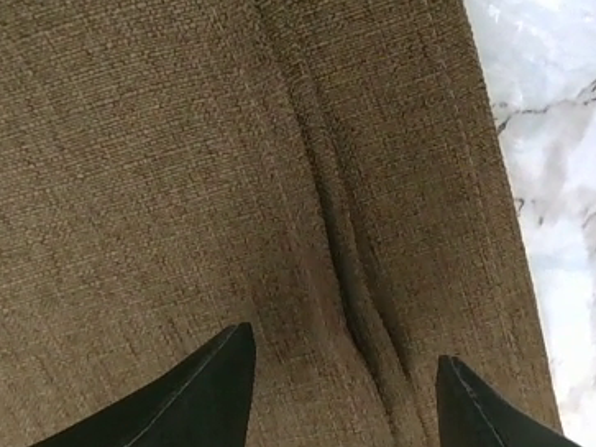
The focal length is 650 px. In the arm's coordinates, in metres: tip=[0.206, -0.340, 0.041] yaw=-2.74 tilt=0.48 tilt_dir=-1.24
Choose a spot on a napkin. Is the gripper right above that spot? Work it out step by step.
Napkin: pixel (343, 267)
Spot straight below the gripper: (338, 334)
Error right in the image ≈ 0.002 m
Error up in the image ≈ 0.019 m
Image right, in the arm's axes = (cos(yaw), sin(yaw)) = (cos(-2.74), sin(-2.74)) = (-0.920, -0.391)
Image up, in the arm's axes = (-sin(yaw), cos(yaw)) = (0.391, -0.920)
Move = error right × image right + error up × image up = 0.002 × (-0.920, -0.391) + 0.019 × (0.391, -0.920) = (0.006, -0.018) m
Target = tip + move = (0.206, -0.340) + (0.006, -0.018) = (0.212, -0.358) m
Length of the move = √(0.006² + (-0.018)²) = 0.019 m
Lined up (within 0.02 m)? 0.019 < 0.02, so yes
